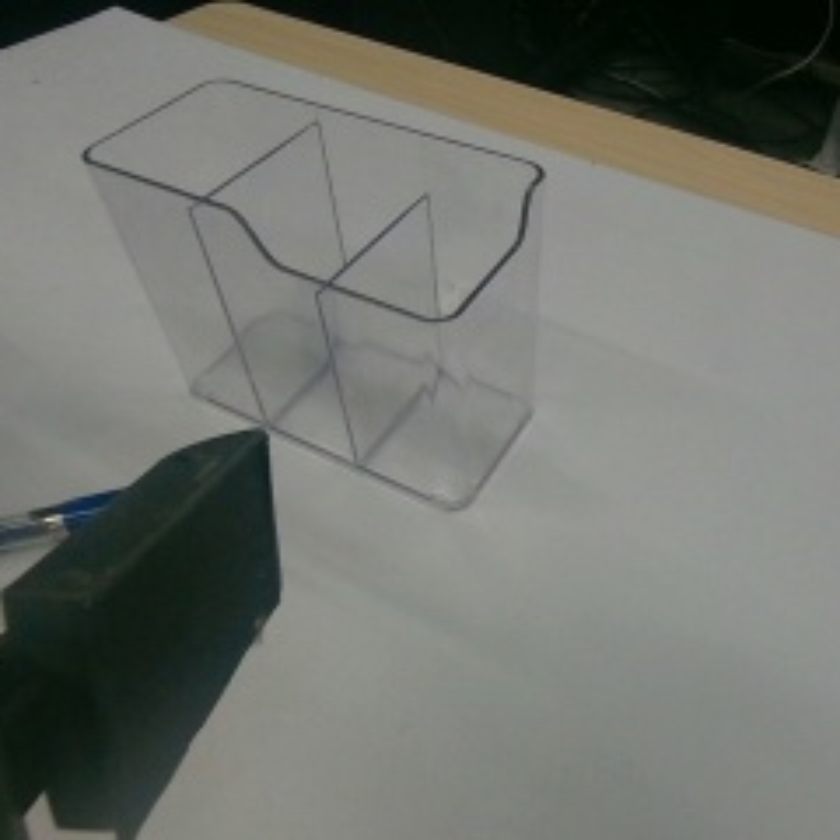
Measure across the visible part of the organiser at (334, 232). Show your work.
Real span ≈ 13.6 cm
Opposite edges: (121, 234), (533, 346)
Span in pixels = √((533 - 121)² + (346 - 234)²) = 427 px
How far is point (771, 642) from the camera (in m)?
0.230
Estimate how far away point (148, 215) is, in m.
0.227
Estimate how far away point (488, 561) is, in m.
0.249
